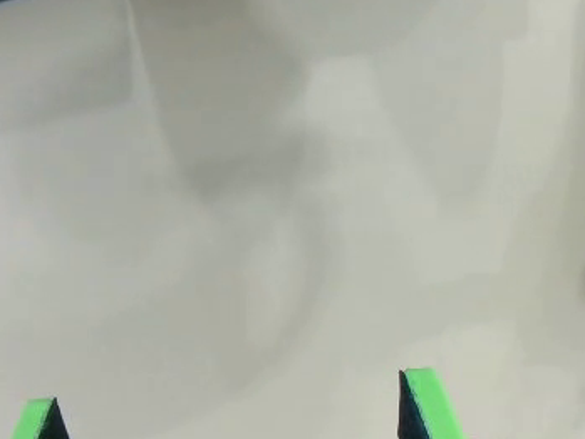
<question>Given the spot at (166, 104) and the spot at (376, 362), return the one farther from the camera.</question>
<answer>the spot at (376, 362)</answer>
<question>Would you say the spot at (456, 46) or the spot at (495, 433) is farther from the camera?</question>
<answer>the spot at (495, 433)</answer>
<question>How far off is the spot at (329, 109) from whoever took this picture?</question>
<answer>~32.4 cm</answer>
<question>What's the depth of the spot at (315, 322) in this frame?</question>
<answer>~36.6 cm</answer>
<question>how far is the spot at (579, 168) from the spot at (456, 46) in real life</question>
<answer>~11.8 cm</answer>
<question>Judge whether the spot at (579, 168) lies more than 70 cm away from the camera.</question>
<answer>no</answer>
